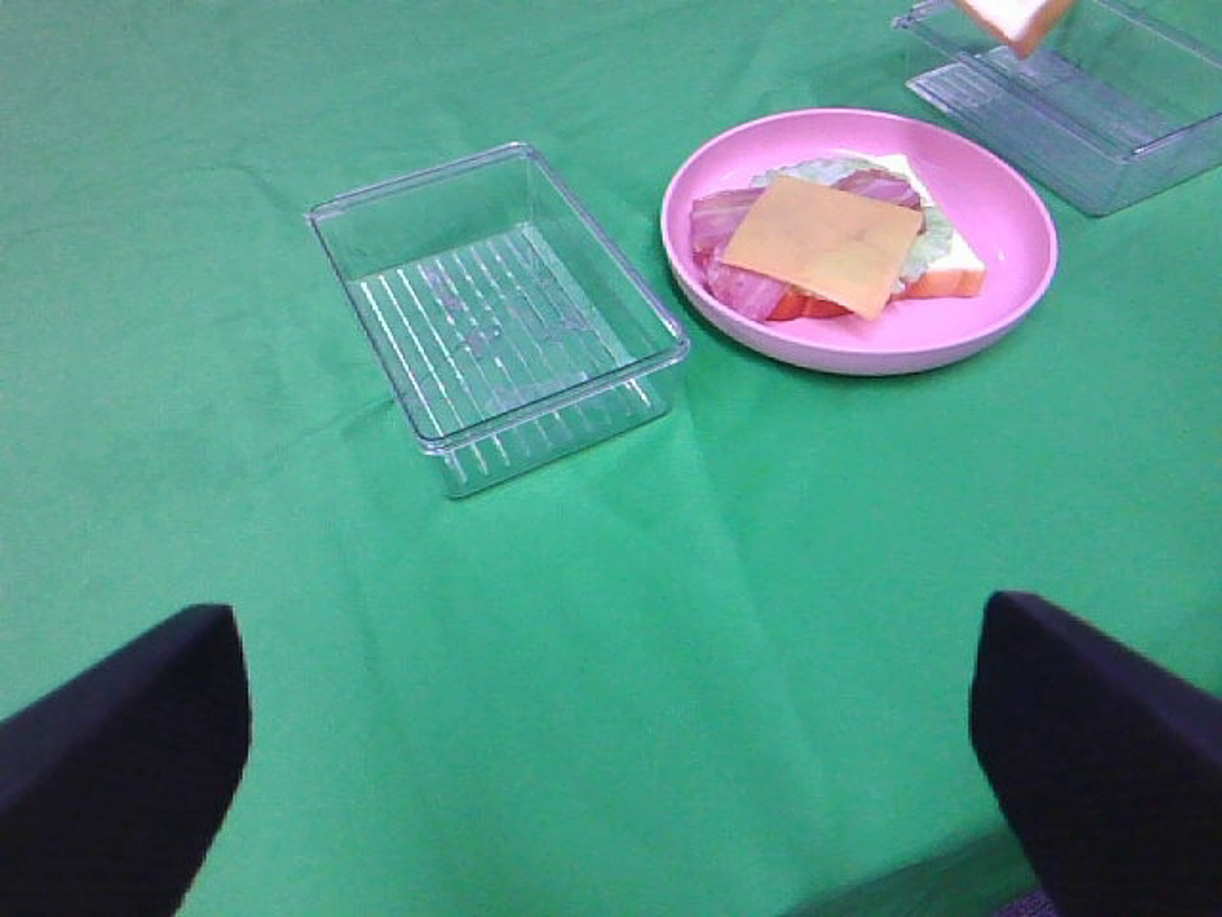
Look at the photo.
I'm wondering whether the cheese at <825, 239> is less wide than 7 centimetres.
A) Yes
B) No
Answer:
B
